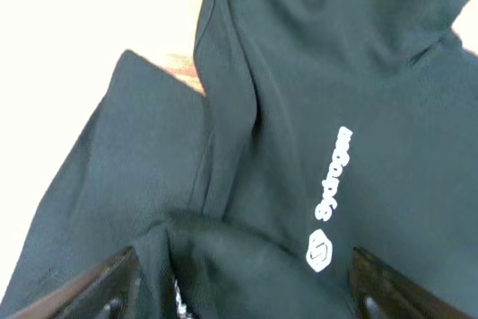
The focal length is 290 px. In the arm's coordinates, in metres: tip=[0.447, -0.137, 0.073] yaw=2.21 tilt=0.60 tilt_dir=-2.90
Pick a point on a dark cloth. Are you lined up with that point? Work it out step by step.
Dark cloth: at (188, 182)
Going straight down, the gripper lands at: (212, 229)
Offset right in the image ≈ -0.013 m
Offset up in the image ≈ 0.026 m
Image right, in the arm's axes = (cos(yaw), sin(yaw)) = (cos(2.21), sin(2.21)) = (-0.597, 0.803)
Image up, in the arm's axes = (-sin(yaw), cos(yaw)) = (-0.803, -0.597)
Move = offset right × image right + offset up × image up = -0.013 × (-0.597, 0.803) + 0.026 × (-0.803, -0.597) = (-0.013, -0.026) m
Goal = tip + move = (0.447, -0.137) + (-0.013, -0.026) = (0.434, -0.163) m
Distance to move = √((-0.013)² + (-0.026)²) = 0.029 m
Lined up (within 0.02 m)? 0.029 ≥ 0.02, so no
